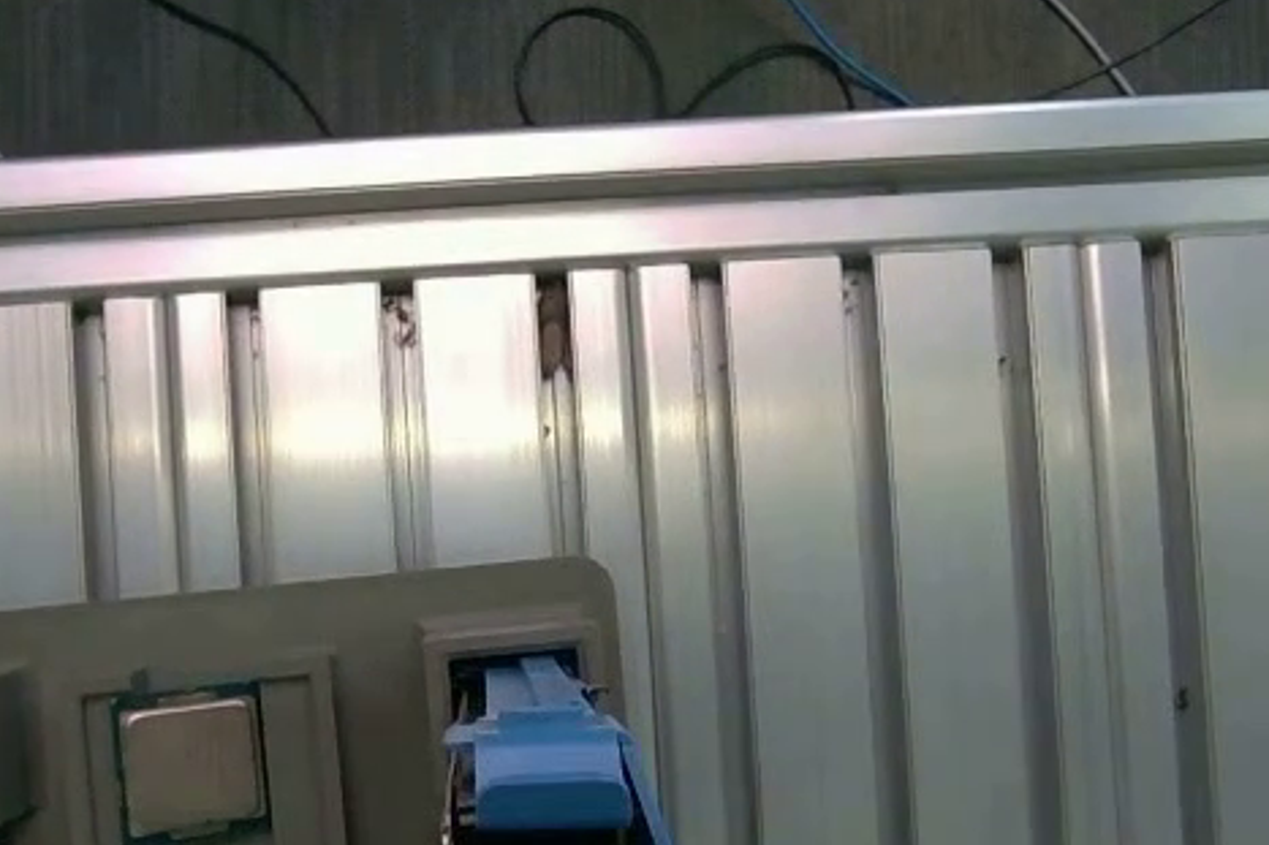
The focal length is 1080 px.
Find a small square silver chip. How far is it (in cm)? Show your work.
Pixel: (191, 748)
Edge pixels: (185, 700), (196, 833)
Apparent span = √((196 - 185)² + (833 - 700)²) = 133 px
Real span ≈ 3.2 cm
Depth = focal length · real span / apparent span = 1080 · 3.2 / 133 = 26.0 cm
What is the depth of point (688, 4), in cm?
113.2
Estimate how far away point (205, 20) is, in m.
1.12
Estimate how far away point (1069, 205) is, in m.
0.28
